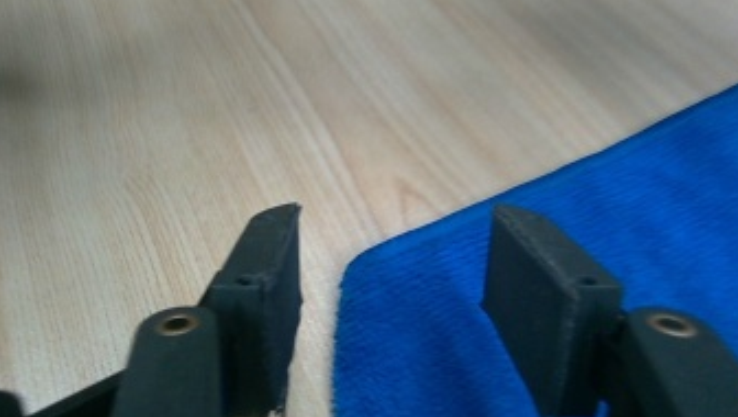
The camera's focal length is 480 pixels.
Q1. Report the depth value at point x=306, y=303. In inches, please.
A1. Approximately 5.2in.

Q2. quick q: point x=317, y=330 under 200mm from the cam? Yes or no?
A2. Yes.

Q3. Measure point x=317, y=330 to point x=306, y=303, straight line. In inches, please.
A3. About 0.3in apart.

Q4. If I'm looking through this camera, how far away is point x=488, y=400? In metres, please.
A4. Estimated at 0.120m.

